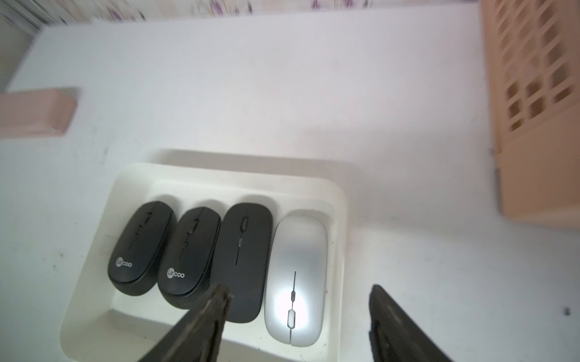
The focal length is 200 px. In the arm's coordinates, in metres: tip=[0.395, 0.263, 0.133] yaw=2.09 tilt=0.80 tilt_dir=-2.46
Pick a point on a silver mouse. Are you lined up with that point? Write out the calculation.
Silver mouse: at (296, 281)
Spot straight below the gripper: (311, 273)
Gap right in the picture ≈ -0.014 m
Gap up in the picture ≈ -0.007 m
Picture right, in the arm's axes = (cos(yaw), sin(yaw)) = (cos(2.09), sin(2.09)) = (-0.496, 0.868)
Picture up, in the arm's axes = (-sin(yaw), cos(yaw)) = (-0.868, -0.496)
Move = gap right × picture right + gap up × picture up = -0.014 × (-0.496, 0.868) + (-0.007) × (-0.868, -0.496) = (0.013, -0.009) m
New position = tip + move = (0.395, 0.263) + (0.013, -0.009) = (0.408, 0.254) m
Distance to move = √(0.013² + (-0.009)²) = 0.016 m
Lined up (within 0.02 m)? 0.016 < 0.02, so yes
